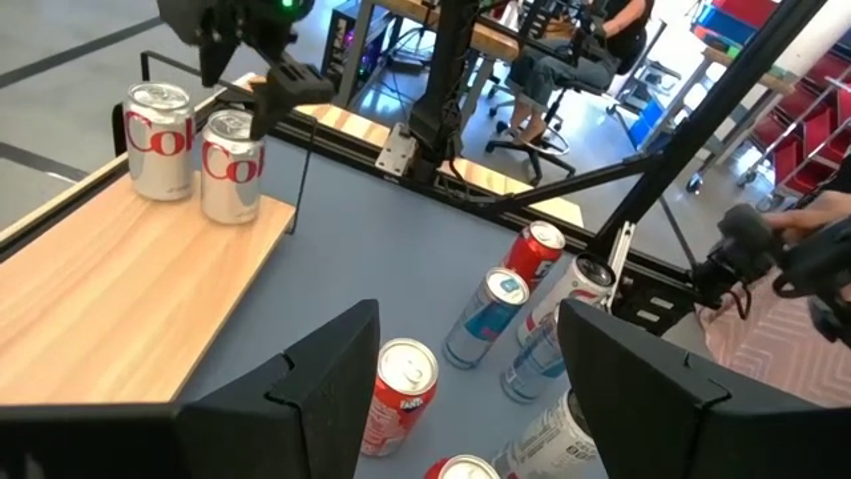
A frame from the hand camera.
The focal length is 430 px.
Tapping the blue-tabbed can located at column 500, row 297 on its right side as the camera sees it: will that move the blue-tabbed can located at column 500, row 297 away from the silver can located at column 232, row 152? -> no
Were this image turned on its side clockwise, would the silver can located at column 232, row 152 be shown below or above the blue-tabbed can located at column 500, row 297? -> above
